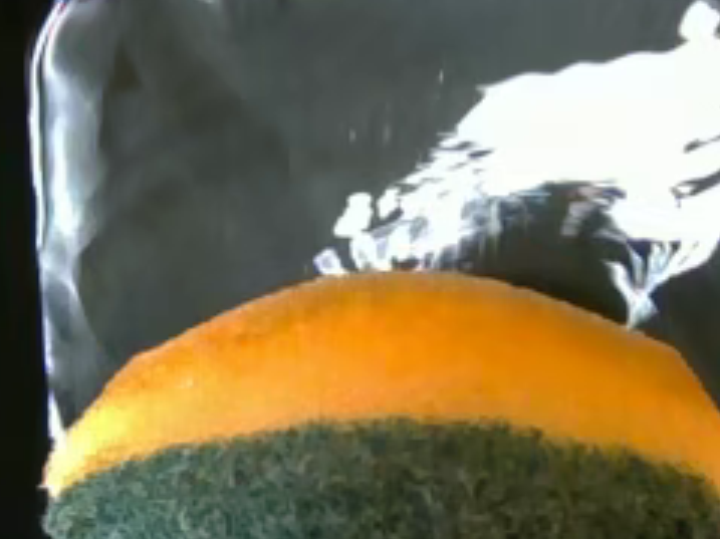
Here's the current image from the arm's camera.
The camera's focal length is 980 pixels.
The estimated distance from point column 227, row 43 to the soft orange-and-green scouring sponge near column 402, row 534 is thirteen centimetres.
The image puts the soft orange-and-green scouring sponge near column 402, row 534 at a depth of seven centimetres.
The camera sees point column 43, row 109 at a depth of eighteen centimetres.
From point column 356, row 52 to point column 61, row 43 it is six centimetres.
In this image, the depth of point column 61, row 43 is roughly eighteen centimetres.
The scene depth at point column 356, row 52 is seventeen centimetres.
